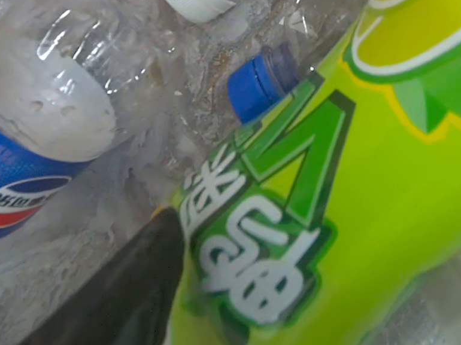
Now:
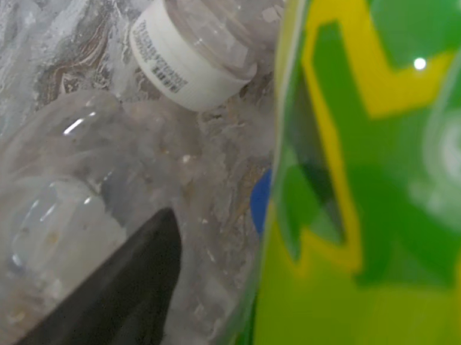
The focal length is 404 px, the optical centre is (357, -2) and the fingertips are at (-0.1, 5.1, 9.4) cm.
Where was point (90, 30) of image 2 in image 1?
out of view
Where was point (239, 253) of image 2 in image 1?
[208, 116]
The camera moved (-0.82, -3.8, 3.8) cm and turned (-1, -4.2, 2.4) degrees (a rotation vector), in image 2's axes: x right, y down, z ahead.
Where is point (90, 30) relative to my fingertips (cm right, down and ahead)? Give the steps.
Match in image 1: out of view, so can't triangulate
Depth ≈ 18.1 cm
Right of the camera = (x − centre x) × depth ÷ focal length = (90 − 357) × 18.1 ÷ 404 = -12.0 cm
Down from the camera = (y − centre y) × depth ÷ focal length = (30 − (-2)) × 18.1 ÷ 404 = 1.4 cm
From the fingertips = (right, down, depth) − fingertips = (-12.0, 1.4, 18.1) − (-0.1, 5.1, 9.4) = (-11.9, -3.7, 8.7) cm
Between the fingers? no
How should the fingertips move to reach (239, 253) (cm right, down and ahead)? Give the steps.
Match in image 1: (208, 116)
Lens distortion: small
Corrected for the turn = (208, 116) rotated by (1, 4.2, -2.4) degrees = (246, 111)
Disparity in y = 111 − 253 = -142 px
Pixels from centre = 111 − (-2) = 113 px
Depth = (focal length × move down − pixels from centre × move ahead) ÷ disparity = (404 × (-3.8) − 113 × 3.8) ÷ (-142) = (-1535.2 − 429.4) ÷ (-142) = -1964.6 ÷ (-142) = 13.8 cm
Right of the camera ≈ -4.1 cm
Down from the camera ≈ 8.1 cm
From the fingertips = (right, down, depth) − fingertips = (-4.1, 8.1, 13.8) − (-0.1, 5.1, 9.4) = (-4.0, 3.0, 4.4) cm
Between the fingers? no
